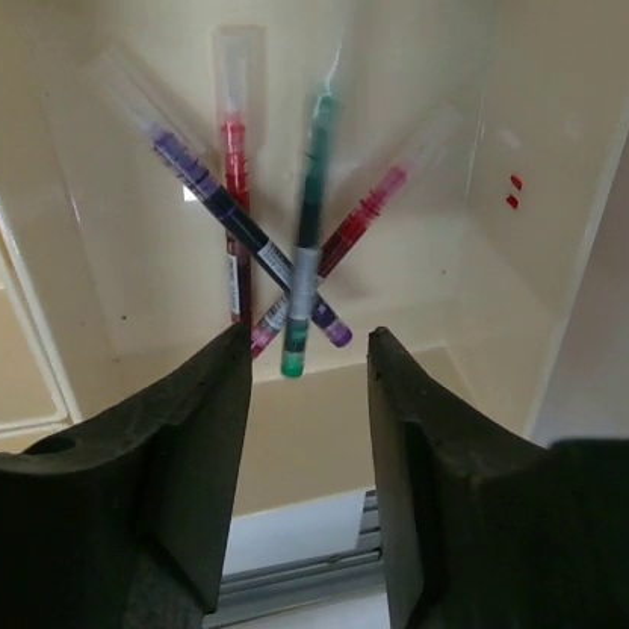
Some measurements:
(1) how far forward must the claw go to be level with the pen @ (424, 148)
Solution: 10.3 cm
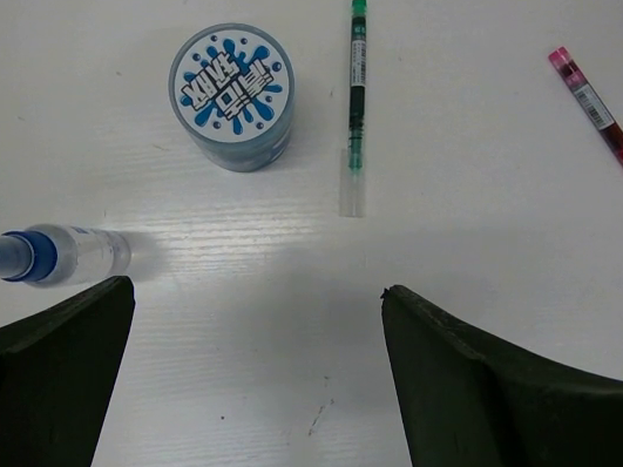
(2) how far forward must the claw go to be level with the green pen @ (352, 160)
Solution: 14.5 cm
